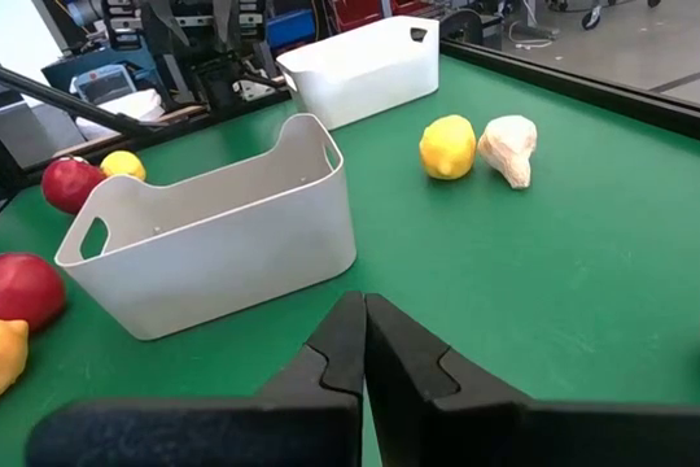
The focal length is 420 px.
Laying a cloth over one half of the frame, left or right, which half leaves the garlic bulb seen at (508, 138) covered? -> Right.
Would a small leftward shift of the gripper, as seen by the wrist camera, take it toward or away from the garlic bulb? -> Away from.
